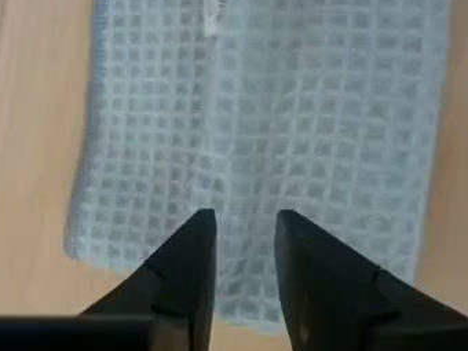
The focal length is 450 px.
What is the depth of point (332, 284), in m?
0.069
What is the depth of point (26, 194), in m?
0.207
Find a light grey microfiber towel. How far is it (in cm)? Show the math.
Pixel: (273, 112)
Opposite edges: (89, 91), (436, 128)
Apparent span = √((436 - 89)² + (128 - 91)²) = 349 px
True span ≈ 13.5 cm
Depth = focal length · true span / apparent span = 450 · 13.5 / 349 = 17.4 cm
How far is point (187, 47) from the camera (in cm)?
17.4
